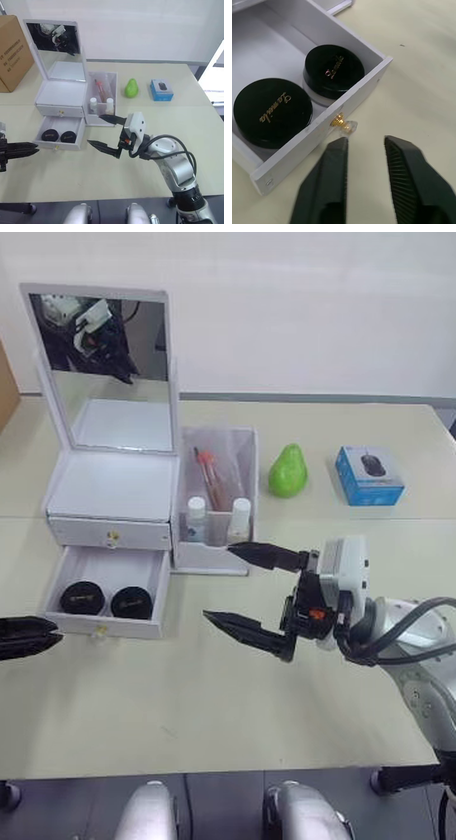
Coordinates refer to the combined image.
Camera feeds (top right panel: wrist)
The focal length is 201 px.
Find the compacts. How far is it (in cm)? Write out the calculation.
Position in the image: (301, 93)
Edge pixels: (242, 133), (300, 87)
Apparent span = √((300 − 242)² + (133 − 87)²) = 74 px
Actual span ≈ 5.2 cm
Distance = focal length × actual span ÷ apparent span = 201 × 5.2 ÷ 74 = 14.1 cm
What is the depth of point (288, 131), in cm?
13.5
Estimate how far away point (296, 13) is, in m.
0.202
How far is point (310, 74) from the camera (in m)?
0.164
